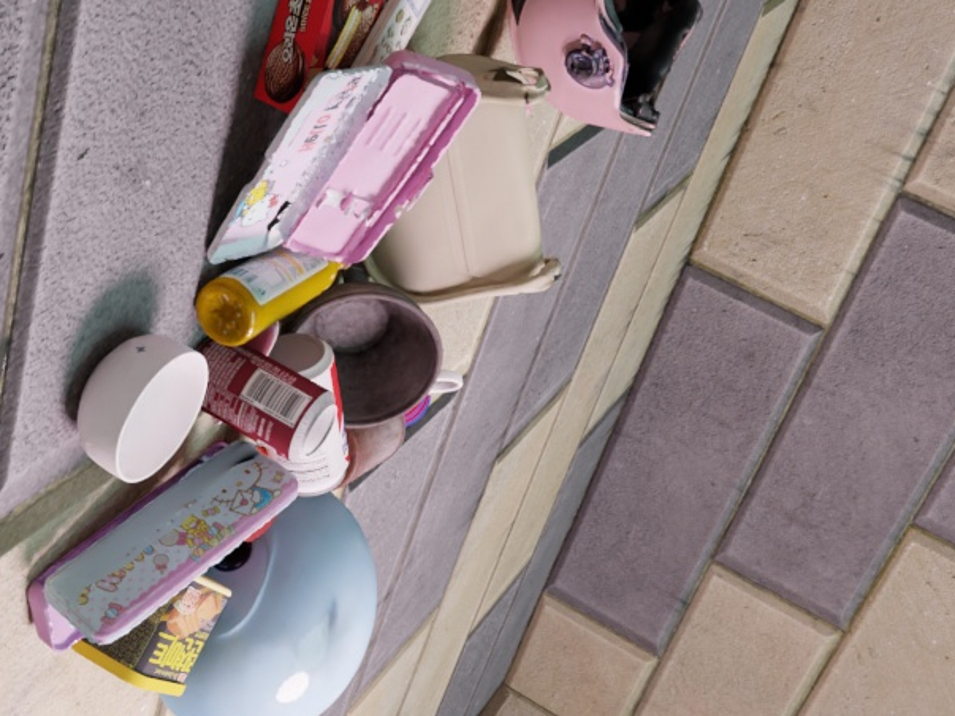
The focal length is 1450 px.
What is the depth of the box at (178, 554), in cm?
112.2
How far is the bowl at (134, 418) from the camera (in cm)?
101.9
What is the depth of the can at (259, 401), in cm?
113.9
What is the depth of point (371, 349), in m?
1.263
